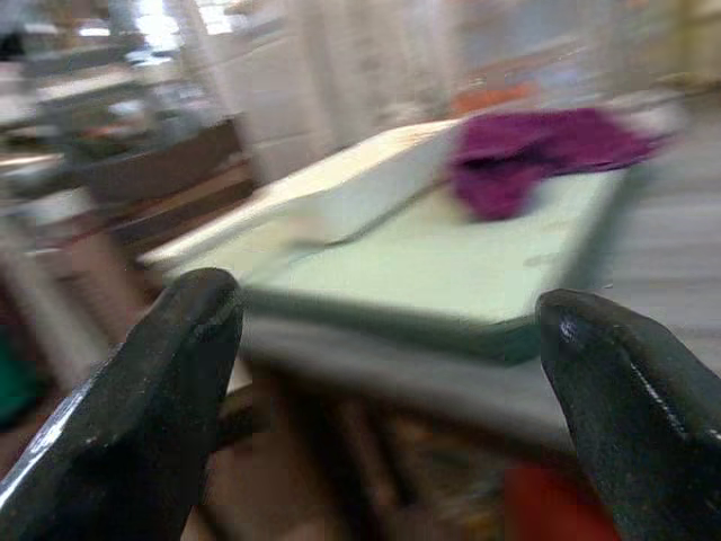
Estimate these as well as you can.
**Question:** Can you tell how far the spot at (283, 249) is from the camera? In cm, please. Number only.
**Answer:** 41.3

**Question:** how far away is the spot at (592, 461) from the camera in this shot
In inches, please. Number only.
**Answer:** 3.2

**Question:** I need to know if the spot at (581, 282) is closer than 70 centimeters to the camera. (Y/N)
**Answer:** Y

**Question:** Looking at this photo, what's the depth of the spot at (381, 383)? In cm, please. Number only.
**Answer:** 26.6

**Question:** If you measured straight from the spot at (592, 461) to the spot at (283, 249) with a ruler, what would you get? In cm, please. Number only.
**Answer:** 35.5

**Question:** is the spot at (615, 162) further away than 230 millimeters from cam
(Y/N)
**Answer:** Y

